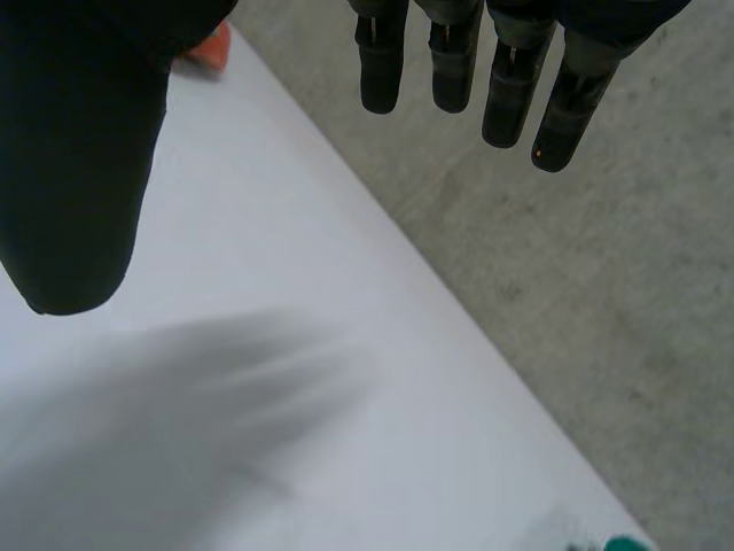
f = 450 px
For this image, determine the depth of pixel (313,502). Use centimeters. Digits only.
23.1
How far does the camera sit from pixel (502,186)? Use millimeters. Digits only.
659
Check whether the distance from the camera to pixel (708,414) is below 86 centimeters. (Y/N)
Y.
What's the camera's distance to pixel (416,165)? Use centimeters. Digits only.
71.9
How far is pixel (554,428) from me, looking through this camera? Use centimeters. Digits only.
60.9
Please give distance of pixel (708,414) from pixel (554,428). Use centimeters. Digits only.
18.0
